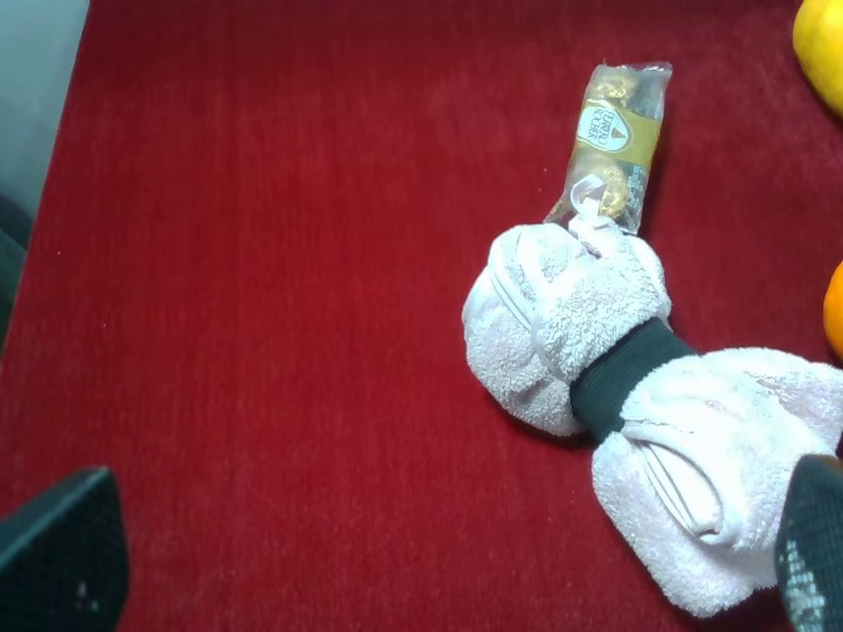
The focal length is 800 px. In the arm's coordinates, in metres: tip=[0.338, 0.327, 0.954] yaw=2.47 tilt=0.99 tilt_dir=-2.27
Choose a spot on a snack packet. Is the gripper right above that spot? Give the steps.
Snack packet: pixel (619, 128)
Going straight down, the gripper lands: below the picture
Error right in the picture ≈ 0.117 m
Error up in the picture ≈ 0.303 m
Picture right, in the arm's axes = (cos(yaw), sin(yaw)) = (cos(2.47), sin(2.47)) = (-0.783, 0.622)
Picture up, in the arm's axes = (-sin(yaw), cos(yaw)) = (-0.622, -0.783)
Move = error right × picture right + error up × picture up = 0.117 × (-0.783, 0.622) + 0.303 × (-0.622, -0.783) = (-0.280, -0.164) m
New position = tip + move = (0.338, 0.327) + (-0.280, -0.164) = (0.058, 0.163) m
Length of the move = √((-0.280)² + (-0.164)²) = 0.324 m
Lined up (within 0.02 m)? 0.324 ≥ 0.02, so no
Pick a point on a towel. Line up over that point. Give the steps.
Towel: pixel (557, 295)
Going straight down, the gripper lands: below the picture
Error right in the picture ≈ 0.059 m
Error up in the picture ≈ 0.151 m
Picture right, in the arm's axes = (cos(yaw), sin(yaw)) = (cos(2.47), sin(2.47)) = (-0.783, 0.622)
Picture up, in the arm's axes = (-sin(yaw), cos(yaw)) = (-0.622, -0.783)
Move = error right × picture right + error up × picture up = 0.059 × (-0.783, 0.622) + 0.151 × (-0.622, -0.783) = (-0.140, -0.082) m
New position = tip + move = (0.338, 0.327) + (-0.140, -0.082) = (0.198, 0.245) m
Length of the move = √((-0.140)² + (-0.082)²) = 0.162 m
Already lined up (within 0.02 m)? 0.162 ≥ 0.02, so no
